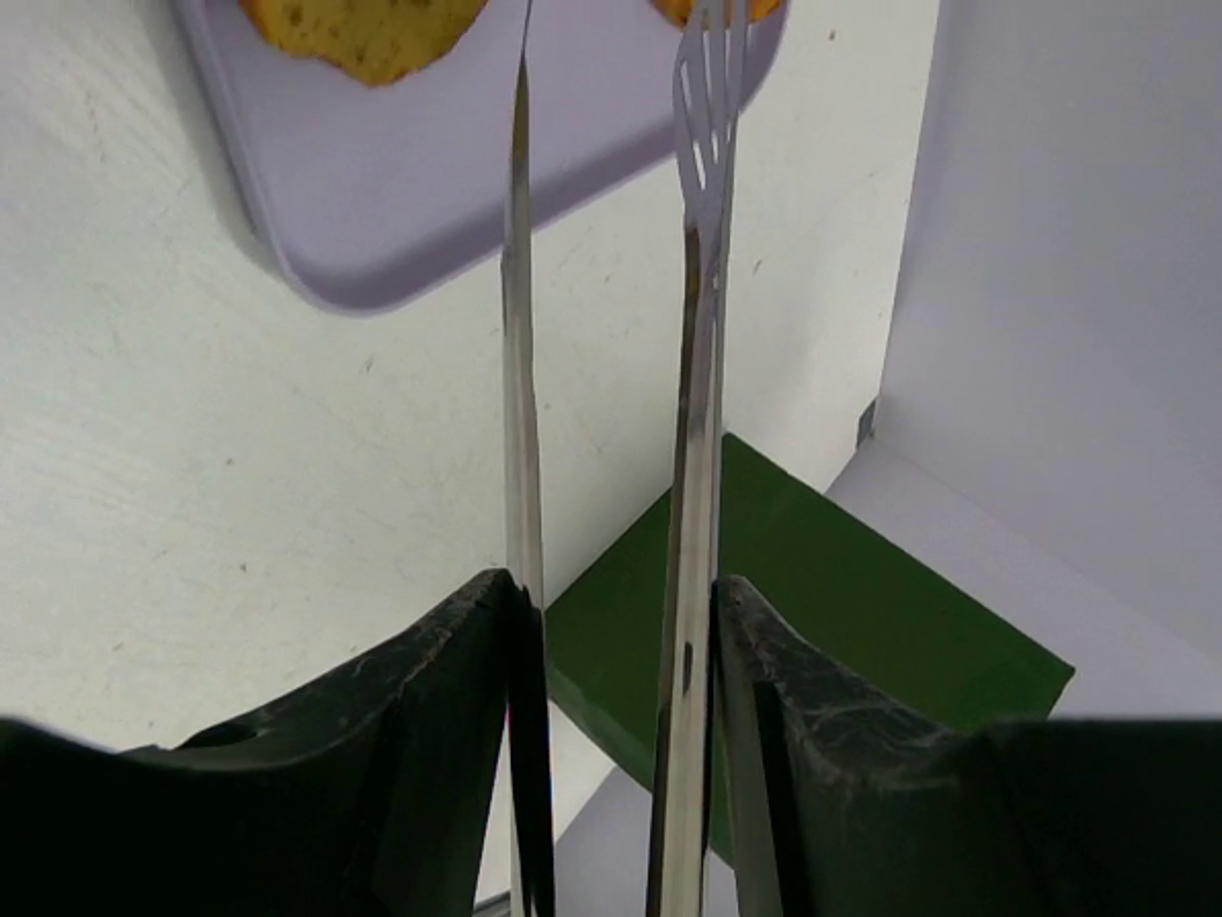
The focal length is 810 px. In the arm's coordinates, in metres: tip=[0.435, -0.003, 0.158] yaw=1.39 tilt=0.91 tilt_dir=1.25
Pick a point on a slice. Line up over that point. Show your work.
Slice: at (380, 42)
Going straight down, the gripper lands at: (183, 280)
Gap right in the picture ~ 0.054 m
Gap up in the picture ~ 0.045 m
Picture right, in the arm's axes = (cos(yaw), sin(yaw)) = (cos(1.39), sin(1.39)) = (0.180, 0.984)
Picture up, in the arm's axes = (-sin(yaw), cos(yaw)) = (-0.984, 0.180)
Move = gap right * picture right + gap up * picture up = 0.054 * (0.180, 0.984) + 0.045 * (-0.984, 0.180) = (-0.035, 0.061) m
Goal = tip + move = (0.435, -0.003) + (-0.035, 0.061) = (0.400, 0.058) m
Distance to move = sqrt((-0.035)**2 + 0.061**2) = 0.070 m
Already lined up (within 0.02 m)? 0.070 >= 0.02, so no
